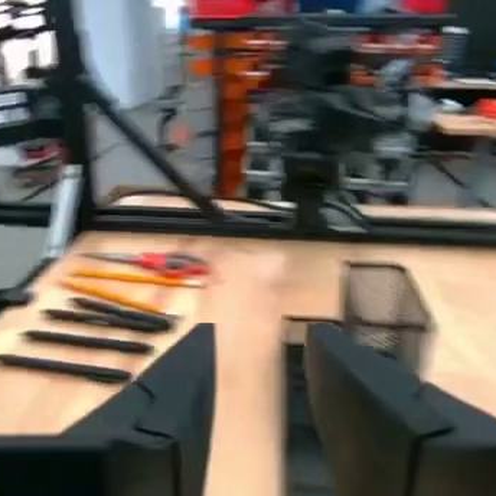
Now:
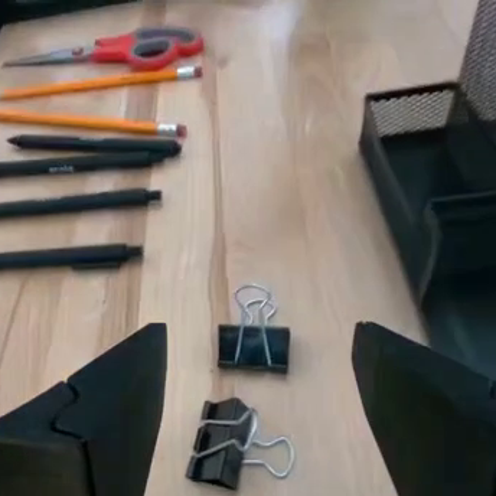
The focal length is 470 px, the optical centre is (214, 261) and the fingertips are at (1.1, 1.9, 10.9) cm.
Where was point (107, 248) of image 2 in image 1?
[115, 370]
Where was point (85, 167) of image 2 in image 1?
[113, 324]
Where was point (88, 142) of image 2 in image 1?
[117, 310]
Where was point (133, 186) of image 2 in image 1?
[137, 340]
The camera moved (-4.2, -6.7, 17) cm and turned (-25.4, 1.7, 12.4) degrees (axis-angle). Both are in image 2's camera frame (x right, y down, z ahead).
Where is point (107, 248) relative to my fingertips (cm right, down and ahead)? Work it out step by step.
Same point in image 1: (115, 370)
Lens distortion: small
Without the rotation = (115, 370) rotated by (25.4, -1.7, -12.4) degrees = (104, 180)
Shift in y = 180 − 248 = -68 px
Pixels from centre = 180 − 261 = -81 px
Depth = (focal length × move down − pixels from centre × move ahead) / shift = (470 × (-6.7) − (-81) × 17) / (-68) = (-3149 − (-1377)) / (-68) = -1772 / (-68) = 26.1 cm
Right of the camera = (x − centre x) × depth / focal length = (107 − 214) × 26.1 / 470 = -5.9 cm
Down from the camera = (y − centre y) × depth / focal length = (248 − 261) × 26.1 / 470 = -0.7 cm
From the fingertips = (right, down, depth) − fingertips = (-5.9, -0.7, 26.1) − (1.1, 1.9, 10.9) = (-7.0, -2.6, 15.2) cm
Would the fingertips close on that exact spot? no
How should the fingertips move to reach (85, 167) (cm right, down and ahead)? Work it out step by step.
Same point in image 1: (113, 324)
Lens distortion: small
Without the rotation = (113, 324) rotated by (25.4, -1.7, -12.4) degrees = (88, 135)
Shift in y = 135 − 167 = -32 px
Pixels from centre = 135 − 261 = -126 px
Depth = (focal length × move down − pixels from centre × move ahead) / shift = (470 × (-6.7) − (-126) × 17) / (-32) = (-3149 − (-2142)) / (-32) = -1007 / (-32) = 31.5 cm
Right of the camera = (x − centre x) × depth / focal length = (85 − 214) × 31.5 / 470 = -8.6 cm
Down from the camera = (y − centre y) × depth / focal length = (167 − 261) × 31.5 / 470 = -6.3 cm
From the fingertips = (right, down, depth) − fingertips = (-8.6, -6.3, 31.5) − (1.1, 1.9, 10.9) = (-9.7, -8.2, 20.6) cm
Would the fingertips close on that exact spot? no
